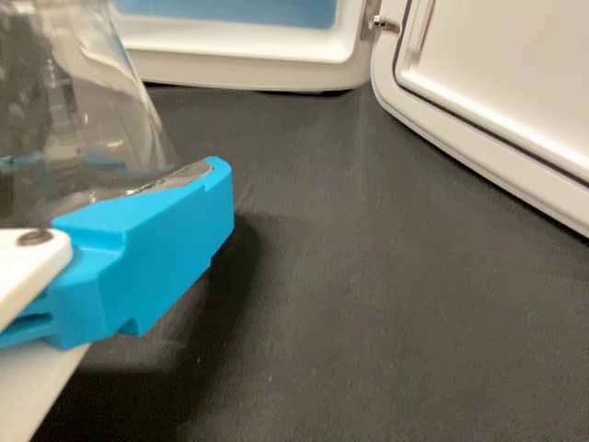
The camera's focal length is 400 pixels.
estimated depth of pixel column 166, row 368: 14.7 centimetres.
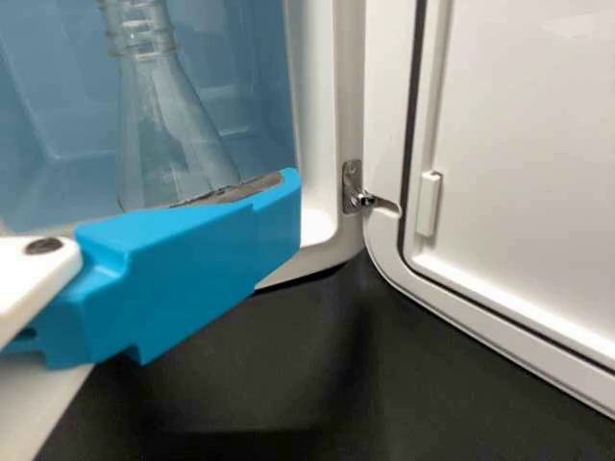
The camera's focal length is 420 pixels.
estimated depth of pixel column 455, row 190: 19.5 centimetres.
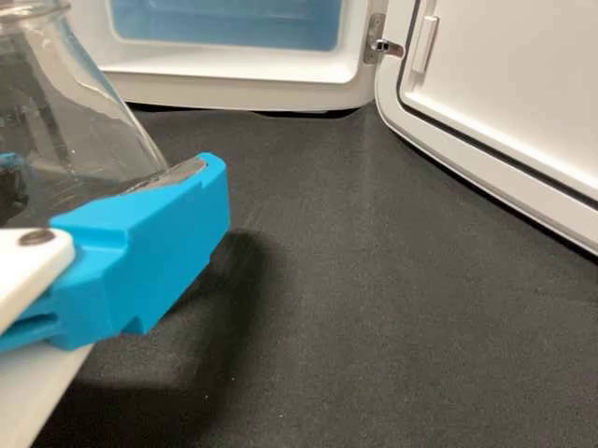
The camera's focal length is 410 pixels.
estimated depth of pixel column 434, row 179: 27.3 centimetres.
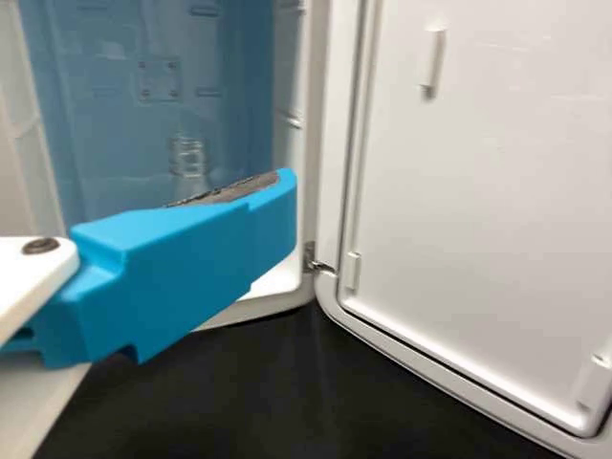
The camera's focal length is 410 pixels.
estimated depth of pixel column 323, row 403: 32.2 centimetres.
